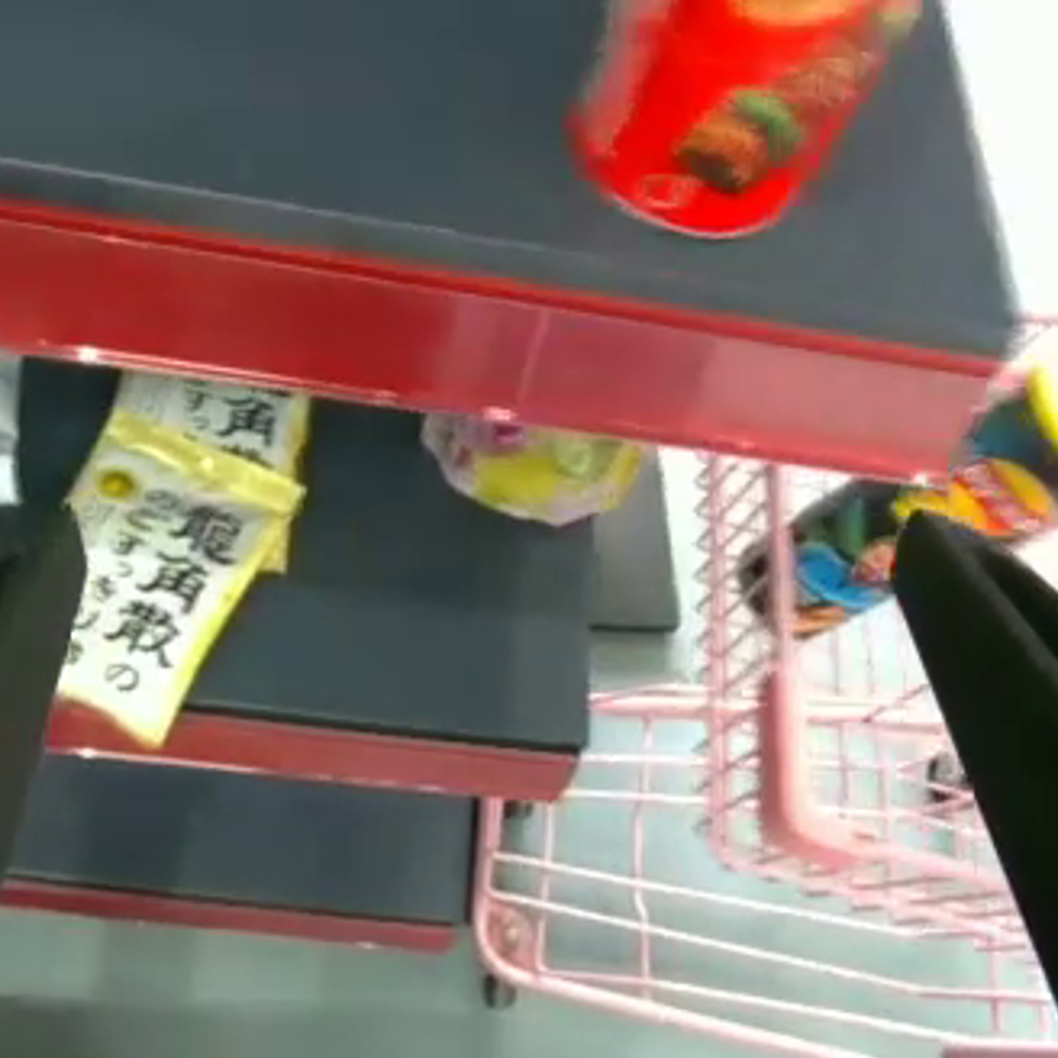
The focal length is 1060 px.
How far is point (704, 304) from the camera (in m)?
0.27
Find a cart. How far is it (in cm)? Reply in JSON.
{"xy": [798, 933], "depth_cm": 115.1}
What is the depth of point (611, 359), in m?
0.28
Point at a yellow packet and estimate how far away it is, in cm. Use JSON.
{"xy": [188, 511], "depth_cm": 66.0}
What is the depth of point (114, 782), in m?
0.99
